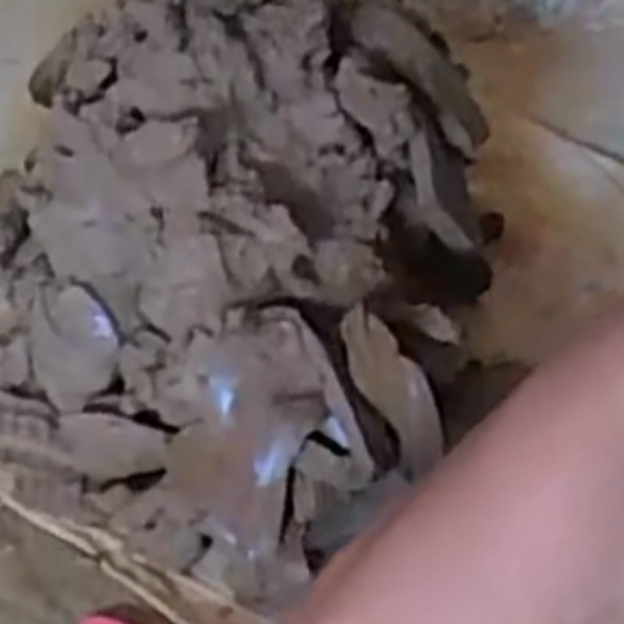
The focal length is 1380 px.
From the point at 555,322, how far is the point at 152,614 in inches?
10.94

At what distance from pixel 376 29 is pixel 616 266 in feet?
0.711

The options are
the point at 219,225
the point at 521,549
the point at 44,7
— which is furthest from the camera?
the point at 44,7

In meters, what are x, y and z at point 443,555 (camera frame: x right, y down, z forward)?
(0.035, 0.065, 0.373)

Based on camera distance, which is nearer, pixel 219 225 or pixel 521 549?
pixel 521 549

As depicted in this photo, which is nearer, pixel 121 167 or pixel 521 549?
pixel 521 549

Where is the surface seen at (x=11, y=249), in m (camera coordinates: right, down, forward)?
(-0.151, -0.032, 0.699)

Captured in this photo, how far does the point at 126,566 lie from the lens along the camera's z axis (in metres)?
0.654

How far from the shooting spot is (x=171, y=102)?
2.150 feet

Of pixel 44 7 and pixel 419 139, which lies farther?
pixel 44 7

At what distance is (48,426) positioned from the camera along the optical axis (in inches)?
28.01

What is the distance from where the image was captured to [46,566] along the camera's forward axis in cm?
66.0

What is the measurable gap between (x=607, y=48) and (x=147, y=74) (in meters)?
0.477

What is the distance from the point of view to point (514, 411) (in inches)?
15.05

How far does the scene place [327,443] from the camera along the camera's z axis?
2.073ft

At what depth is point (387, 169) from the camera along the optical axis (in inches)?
26.23

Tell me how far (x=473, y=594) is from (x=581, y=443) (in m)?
0.050

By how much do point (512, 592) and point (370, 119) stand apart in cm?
32.5

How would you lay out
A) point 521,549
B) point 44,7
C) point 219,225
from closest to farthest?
point 521,549, point 219,225, point 44,7

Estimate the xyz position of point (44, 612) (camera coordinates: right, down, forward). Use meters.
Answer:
(-0.122, 0.136, 0.642)

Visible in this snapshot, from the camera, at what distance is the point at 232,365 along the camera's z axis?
0.635m

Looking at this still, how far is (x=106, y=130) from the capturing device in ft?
2.109

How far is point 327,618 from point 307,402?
0.247 meters
